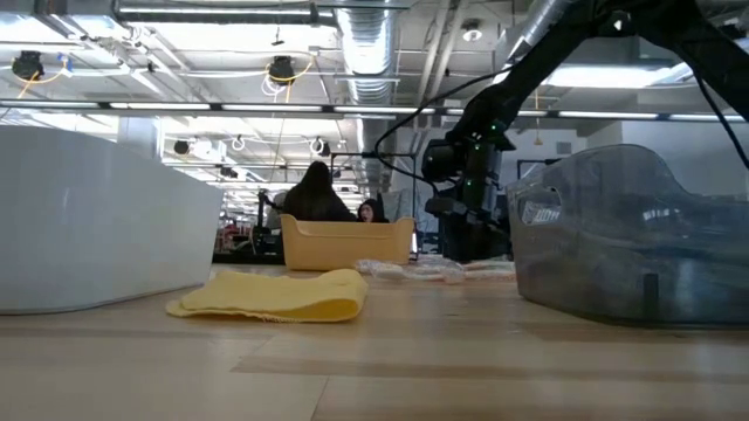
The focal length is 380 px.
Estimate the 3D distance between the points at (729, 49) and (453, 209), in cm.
35.3
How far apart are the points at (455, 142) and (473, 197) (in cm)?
10.8
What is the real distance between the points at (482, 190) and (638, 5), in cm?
29.6
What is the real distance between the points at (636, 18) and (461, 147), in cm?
28.0
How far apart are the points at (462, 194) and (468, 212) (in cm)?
5.9
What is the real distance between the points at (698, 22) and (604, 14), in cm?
10.0
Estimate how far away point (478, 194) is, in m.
0.588
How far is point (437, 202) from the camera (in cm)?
55.2
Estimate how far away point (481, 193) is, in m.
0.587
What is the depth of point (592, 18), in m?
0.513
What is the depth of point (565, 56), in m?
0.564
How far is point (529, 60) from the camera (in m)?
0.570
